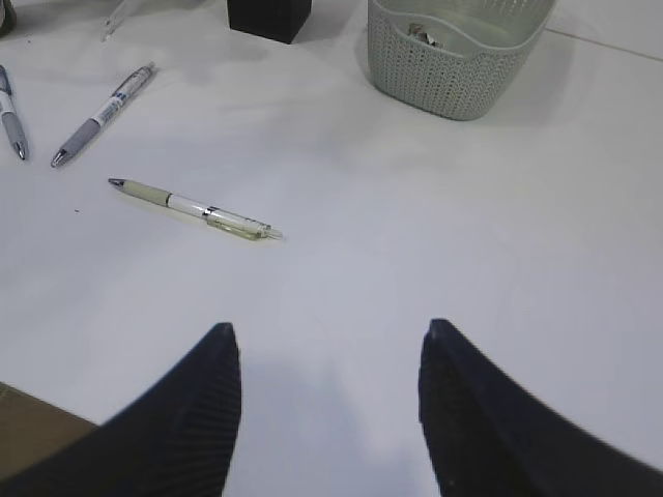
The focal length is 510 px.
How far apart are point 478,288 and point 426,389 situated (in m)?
0.290

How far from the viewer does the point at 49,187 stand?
1.359ft

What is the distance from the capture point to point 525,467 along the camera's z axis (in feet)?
0.213

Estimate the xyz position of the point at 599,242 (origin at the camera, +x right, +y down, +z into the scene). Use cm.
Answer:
(22.0, 1.2, 42.3)

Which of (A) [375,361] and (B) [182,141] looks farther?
(B) [182,141]

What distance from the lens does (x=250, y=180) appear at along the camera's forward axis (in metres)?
0.434

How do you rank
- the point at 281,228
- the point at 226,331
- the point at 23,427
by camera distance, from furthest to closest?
1. the point at 281,228
2. the point at 23,427
3. the point at 226,331

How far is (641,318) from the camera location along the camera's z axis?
38.4 cm

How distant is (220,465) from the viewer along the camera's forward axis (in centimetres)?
10.0

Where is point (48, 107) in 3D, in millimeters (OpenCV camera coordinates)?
(-260, -111, 468)

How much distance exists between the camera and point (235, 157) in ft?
1.473

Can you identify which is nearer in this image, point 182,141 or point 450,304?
point 450,304

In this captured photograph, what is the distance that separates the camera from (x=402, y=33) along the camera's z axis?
44.0cm

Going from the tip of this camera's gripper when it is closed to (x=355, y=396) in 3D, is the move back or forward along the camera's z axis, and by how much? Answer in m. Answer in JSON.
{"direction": "forward", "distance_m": 0.213}

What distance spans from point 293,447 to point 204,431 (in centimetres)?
24.5

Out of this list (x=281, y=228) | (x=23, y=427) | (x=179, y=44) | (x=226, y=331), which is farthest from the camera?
(x=179, y=44)

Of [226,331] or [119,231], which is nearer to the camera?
[226,331]

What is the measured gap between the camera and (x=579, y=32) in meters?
0.603

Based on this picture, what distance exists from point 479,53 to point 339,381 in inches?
11.16

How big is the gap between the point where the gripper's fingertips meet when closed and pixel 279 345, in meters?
0.238

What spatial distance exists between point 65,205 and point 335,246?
0.215 m

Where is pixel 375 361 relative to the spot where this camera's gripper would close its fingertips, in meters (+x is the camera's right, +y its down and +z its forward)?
(0.030, 0.066, 0.227)

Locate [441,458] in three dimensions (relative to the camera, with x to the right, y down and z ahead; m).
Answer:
(0.022, 0.046, 0.104)

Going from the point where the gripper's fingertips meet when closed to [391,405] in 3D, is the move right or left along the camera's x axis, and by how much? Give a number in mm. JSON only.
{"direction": "right", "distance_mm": 39}

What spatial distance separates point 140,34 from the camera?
1.776 feet

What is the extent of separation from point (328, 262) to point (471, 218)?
13.0 cm
